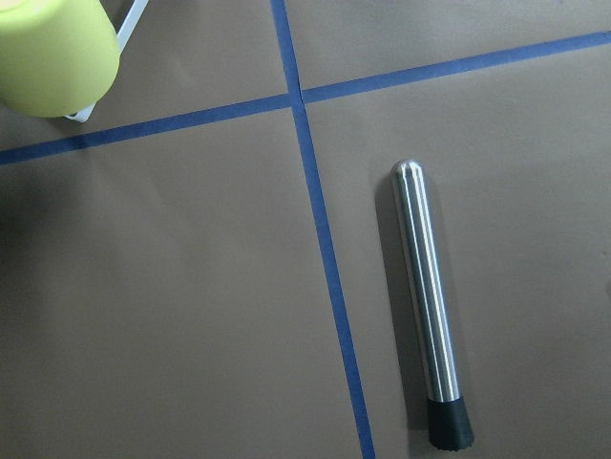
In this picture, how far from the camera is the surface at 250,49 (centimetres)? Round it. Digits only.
32

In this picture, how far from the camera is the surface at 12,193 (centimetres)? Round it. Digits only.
32

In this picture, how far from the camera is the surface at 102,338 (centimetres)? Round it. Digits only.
33

